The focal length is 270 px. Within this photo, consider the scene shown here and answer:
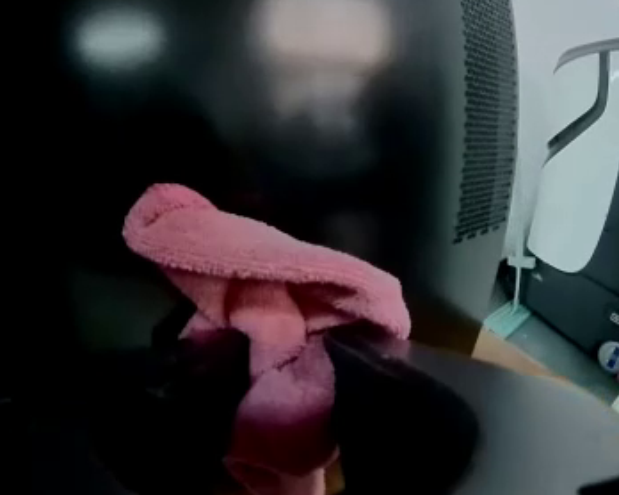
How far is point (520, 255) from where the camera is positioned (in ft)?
3.259

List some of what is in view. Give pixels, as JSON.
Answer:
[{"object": "pink cloth", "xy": [262, 303]}]

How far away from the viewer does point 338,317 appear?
10.5cm

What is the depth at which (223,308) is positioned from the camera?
4.01 inches

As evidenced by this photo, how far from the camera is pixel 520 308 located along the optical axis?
104.2 cm
